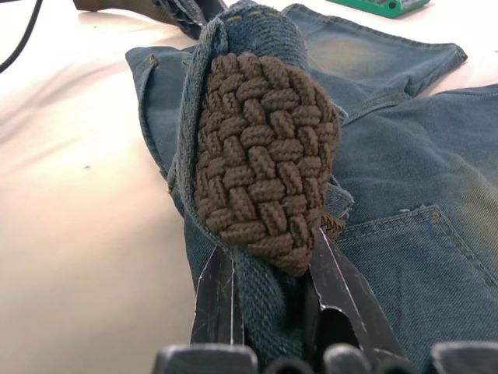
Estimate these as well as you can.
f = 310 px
Planning a pinch grasp on the woven brown braided belt: how wide is it? Measure in centimetres. Roughly is fine.

3

real length of the woven brown braided belt? Measure in centimetres. Roughly is fine.

4

